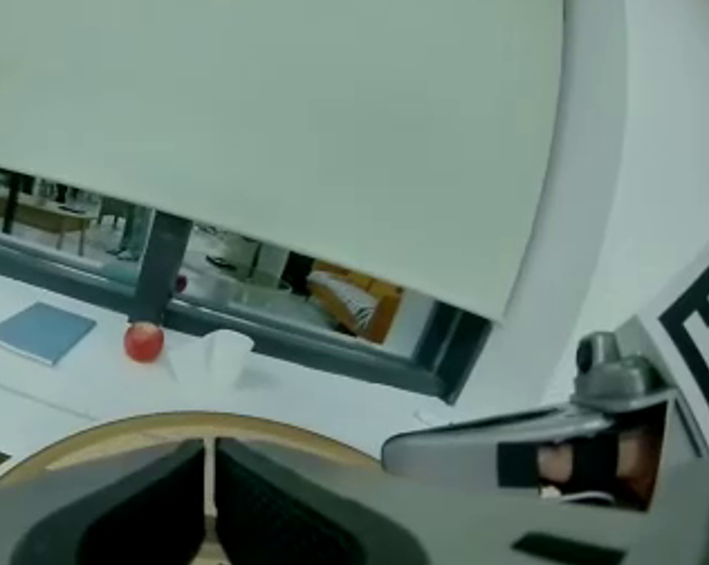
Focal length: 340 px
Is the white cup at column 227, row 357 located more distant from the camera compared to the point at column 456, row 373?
no
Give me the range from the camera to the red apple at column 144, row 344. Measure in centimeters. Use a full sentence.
From the lens, the red apple at column 144, row 344 is about 53.4 cm away.
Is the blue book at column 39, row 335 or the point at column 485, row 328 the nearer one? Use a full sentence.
In this photo, of the blue book at column 39, row 335 and the point at column 485, row 328, the one closer to the camera is the blue book at column 39, row 335.
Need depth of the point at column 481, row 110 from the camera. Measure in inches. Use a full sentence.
From the lens, the point at column 481, row 110 is about 33.0 in away.
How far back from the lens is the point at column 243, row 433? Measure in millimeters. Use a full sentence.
Along the camera's viewing axis, the point at column 243, row 433 is 440 mm out.
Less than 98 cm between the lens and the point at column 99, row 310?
yes
